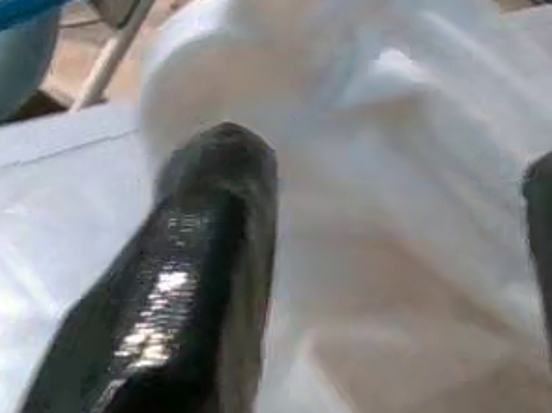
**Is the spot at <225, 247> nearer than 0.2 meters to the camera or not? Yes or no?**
Yes.

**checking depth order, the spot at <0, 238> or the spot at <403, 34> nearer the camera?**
The spot at <403, 34>.

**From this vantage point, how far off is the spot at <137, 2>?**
About 0.808 meters.

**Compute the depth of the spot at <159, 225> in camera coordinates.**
About 0.074 meters.

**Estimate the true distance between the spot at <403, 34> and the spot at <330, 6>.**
About 0.017 meters.

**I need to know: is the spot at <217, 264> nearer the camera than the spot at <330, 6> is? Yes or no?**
Yes.

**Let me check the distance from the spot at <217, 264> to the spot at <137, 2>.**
About 0.783 meters.

